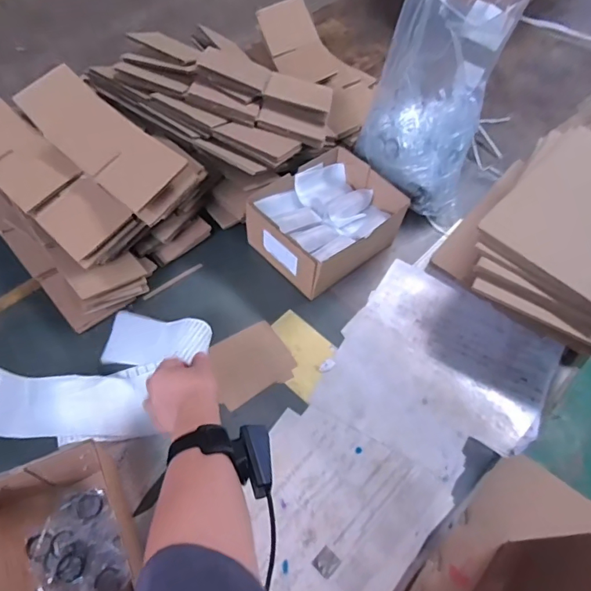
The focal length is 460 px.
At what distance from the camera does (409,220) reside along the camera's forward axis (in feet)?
2.72

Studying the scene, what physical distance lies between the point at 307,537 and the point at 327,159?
1.897ft

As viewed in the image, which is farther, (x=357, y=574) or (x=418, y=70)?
(x=418, y=70)

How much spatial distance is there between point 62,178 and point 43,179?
0.03 metres

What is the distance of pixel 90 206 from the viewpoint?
25.25 inches

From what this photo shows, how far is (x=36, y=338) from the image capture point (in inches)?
25.07

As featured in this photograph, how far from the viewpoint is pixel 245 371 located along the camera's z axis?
62.3 centimetres

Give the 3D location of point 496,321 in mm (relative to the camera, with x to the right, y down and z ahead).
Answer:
(306, 44, 687)

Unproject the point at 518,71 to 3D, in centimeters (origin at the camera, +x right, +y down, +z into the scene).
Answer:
(49.7, -48.5, 107.4)

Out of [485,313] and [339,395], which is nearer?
[339,395]

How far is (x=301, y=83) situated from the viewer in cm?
78.0

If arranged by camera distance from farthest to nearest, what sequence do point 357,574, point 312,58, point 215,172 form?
point 312,58, point 215,172, point 357,574

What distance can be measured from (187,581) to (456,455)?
0.41 meters

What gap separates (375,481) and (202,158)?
50.1 cm

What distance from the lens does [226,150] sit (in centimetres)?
67.5

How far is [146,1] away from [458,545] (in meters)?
2.59

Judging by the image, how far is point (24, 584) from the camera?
49.6 cm

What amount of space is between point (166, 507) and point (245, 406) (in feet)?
0.84

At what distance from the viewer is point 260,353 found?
63.3 centimetres

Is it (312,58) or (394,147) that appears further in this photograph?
(312,58)

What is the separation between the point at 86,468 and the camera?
53.2 centimetres

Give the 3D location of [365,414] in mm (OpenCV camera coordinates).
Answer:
(96, 165, 600)

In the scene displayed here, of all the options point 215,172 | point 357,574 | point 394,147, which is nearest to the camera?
point 357,574
